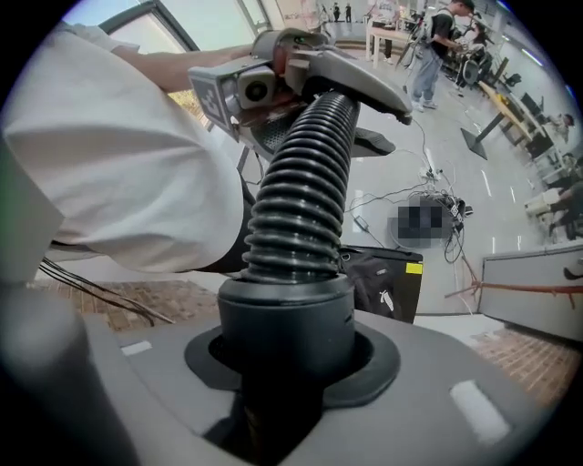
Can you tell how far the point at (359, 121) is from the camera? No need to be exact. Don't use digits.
One thousand one hundred twenty-two millimetres
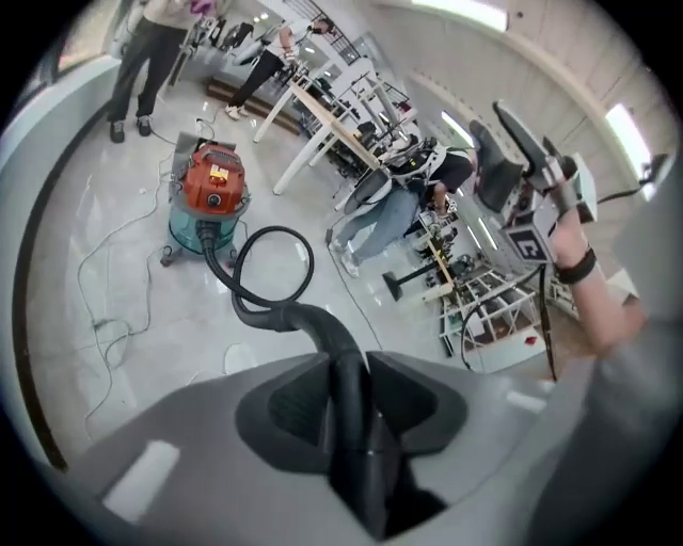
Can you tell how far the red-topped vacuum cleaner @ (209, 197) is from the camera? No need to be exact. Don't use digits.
Three hundred ninety-one millimetres
